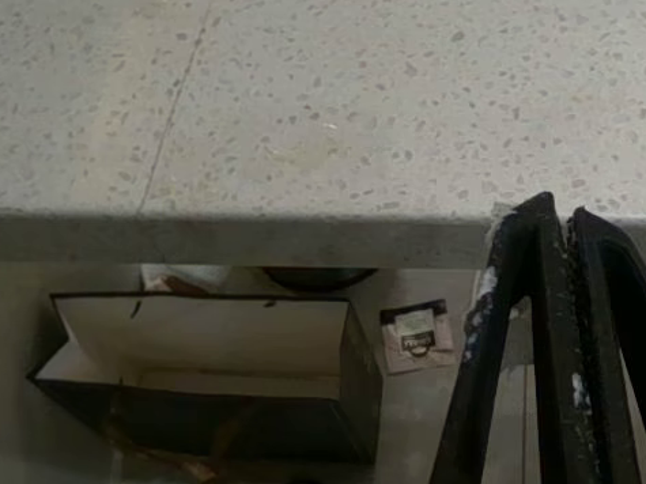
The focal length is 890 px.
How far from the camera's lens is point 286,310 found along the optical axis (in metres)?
0.975

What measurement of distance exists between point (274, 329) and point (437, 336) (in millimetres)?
241

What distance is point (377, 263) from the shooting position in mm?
317

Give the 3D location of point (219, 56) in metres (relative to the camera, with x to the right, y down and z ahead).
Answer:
(-0.037, -0.070, 0.347)

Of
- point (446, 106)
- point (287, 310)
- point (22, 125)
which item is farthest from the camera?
point (287, 310)

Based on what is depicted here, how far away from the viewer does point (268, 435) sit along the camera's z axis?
3.478ft

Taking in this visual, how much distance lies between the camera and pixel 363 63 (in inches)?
13.05

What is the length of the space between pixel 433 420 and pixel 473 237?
0.854 m

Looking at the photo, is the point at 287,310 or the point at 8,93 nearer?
the point at 8,93

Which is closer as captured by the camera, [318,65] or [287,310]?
[318,65]

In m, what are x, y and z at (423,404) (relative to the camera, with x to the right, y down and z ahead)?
(0.134, 0.212, 1.132)

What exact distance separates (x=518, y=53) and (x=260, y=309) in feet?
2.264

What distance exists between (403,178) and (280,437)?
0.803 metres

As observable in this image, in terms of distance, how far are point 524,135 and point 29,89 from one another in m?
0.189

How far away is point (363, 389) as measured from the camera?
3.506ft

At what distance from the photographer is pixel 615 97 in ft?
0.990

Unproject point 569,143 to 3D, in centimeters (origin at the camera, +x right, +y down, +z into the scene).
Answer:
(8.6, -3.4, 29.7)

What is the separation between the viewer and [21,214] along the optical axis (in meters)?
0.333

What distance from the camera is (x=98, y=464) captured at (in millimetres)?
1159

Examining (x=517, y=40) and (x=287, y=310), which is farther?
(x=287, y=310)

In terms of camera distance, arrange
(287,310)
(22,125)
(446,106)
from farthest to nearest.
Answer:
(287,310), (22,125), (446,106)

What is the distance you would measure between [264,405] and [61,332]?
0.882 feet

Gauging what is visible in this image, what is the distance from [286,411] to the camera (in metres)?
1.010
